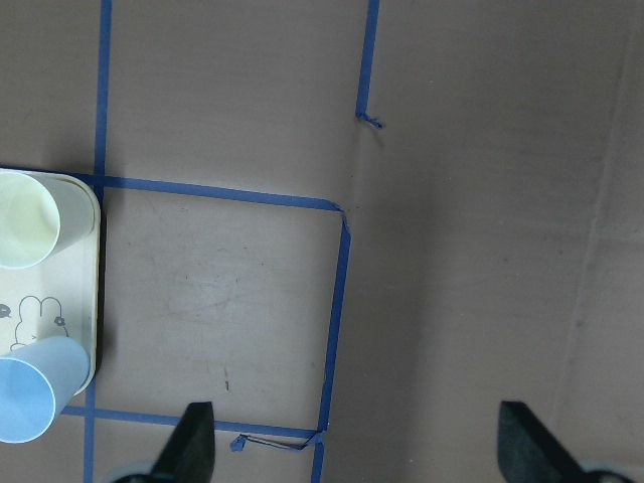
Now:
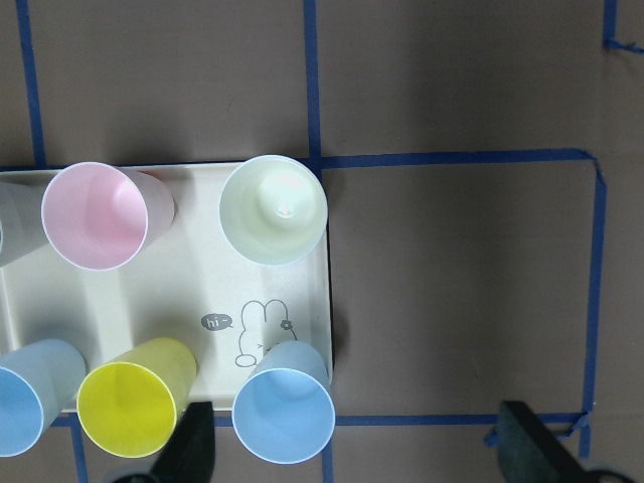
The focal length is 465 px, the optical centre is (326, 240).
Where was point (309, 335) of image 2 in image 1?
[79, 333]
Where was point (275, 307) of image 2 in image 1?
[50, 304]
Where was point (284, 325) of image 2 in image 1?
[57, 321]
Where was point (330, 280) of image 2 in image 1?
[104, 285]
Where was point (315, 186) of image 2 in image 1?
[89, 200]
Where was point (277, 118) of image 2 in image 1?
[66, 134]
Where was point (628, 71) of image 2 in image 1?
[374, 142]
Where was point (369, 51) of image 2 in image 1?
[154, 90]
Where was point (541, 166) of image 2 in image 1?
[296, 211]
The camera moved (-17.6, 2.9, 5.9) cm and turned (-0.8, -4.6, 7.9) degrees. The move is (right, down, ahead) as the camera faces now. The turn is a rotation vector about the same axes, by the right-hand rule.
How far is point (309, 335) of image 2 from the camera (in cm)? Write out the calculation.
In image 1: (79, 333)
Lens distortion: small
With the camera's turn undone = (79, 333) rotated by (0.8, 4.6, -7.9) degrees = (139, 352)
Parallax in x = 139 - 309 = -170 px
Pixels from centre = 139 - 326 = -187 px
Depth = (focal length * move right - pixels from centre * move ahead) / parallax = (465 * (-17.6) - (-187) * 5.9) / (-170) = (-8184 - (-1103.3)) / (-170) = -7080.7 / (-170) = 41.7 cm
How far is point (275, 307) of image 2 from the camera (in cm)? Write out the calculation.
In image 1: (50, 304)
Lens distortion: small
With the camera's turn undone = (50, 304) rotated by (0.8, 4.6, -7.9) degrees = (109, 328)
Parallax in x = 109 - 275 = -166 px
Pixels from centre = 109 - 326 = -217 px
Depth = (focal length * move right - pixels from centre * move ahead) / parallax = (465 * (-17.6) - (-217) * 5.9) / (-166) = (-8184 - (-1280.3)) / (-166) = -6903.7 / (-166) = 41.6 cm
